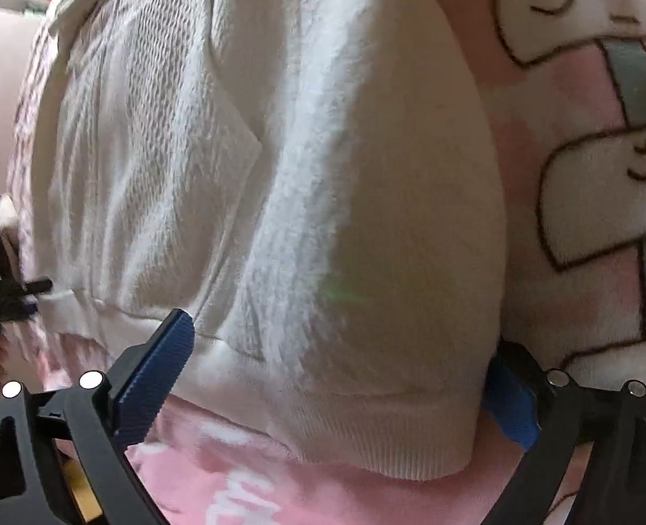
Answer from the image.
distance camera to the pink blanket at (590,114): 6.7 centimetres
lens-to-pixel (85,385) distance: 6.8 centimetres
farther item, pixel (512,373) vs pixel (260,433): Pixel (260,433)
